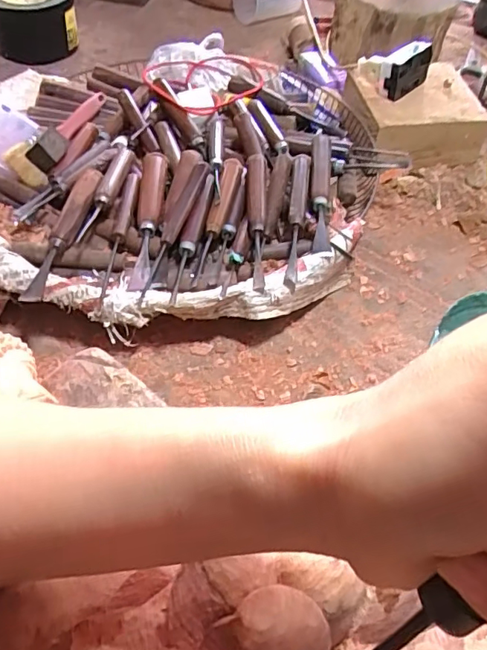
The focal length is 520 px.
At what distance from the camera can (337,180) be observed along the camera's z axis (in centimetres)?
63.5

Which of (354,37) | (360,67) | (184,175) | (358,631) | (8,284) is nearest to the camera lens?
(358,631)

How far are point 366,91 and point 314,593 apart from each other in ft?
2.25

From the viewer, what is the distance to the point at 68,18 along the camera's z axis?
89.2 cm

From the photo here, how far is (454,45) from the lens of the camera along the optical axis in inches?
39.47

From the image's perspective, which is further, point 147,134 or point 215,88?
point 215,88

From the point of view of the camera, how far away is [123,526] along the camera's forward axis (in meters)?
0.14

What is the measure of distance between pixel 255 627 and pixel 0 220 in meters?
0.52

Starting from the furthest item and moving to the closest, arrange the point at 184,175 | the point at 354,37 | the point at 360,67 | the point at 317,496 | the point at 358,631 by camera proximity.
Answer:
1. the point at 354,37
2. the point at 360,67
3. the point at 184,175
4. the point at 358,631
5. the point at 317,496

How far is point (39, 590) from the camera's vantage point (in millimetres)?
205

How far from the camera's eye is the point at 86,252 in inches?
20.67

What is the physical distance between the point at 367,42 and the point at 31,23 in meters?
0.58

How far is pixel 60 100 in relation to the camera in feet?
2.26

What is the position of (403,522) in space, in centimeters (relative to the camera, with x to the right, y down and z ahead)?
(3.1, 3.8, 10.3)

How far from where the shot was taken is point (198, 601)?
0.17m

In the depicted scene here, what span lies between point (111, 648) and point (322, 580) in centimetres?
7.3

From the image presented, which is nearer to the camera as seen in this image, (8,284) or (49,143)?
(8,284)

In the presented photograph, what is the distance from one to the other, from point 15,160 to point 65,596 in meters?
0.53

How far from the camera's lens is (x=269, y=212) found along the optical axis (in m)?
0.56

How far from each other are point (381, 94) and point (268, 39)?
0.43m

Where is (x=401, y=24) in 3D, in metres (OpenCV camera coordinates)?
(0.249, -0.473, 0.823)

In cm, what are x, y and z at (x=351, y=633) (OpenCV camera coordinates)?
(4.1, 11.8, 20.2)

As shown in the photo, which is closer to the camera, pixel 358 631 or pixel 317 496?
pixel 317 496
